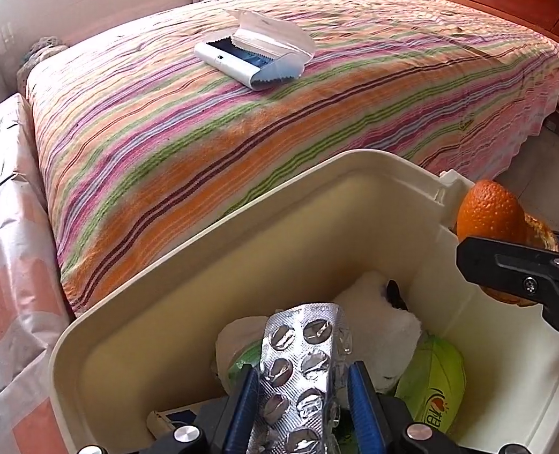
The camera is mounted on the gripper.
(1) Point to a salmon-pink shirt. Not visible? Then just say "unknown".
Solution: unknown
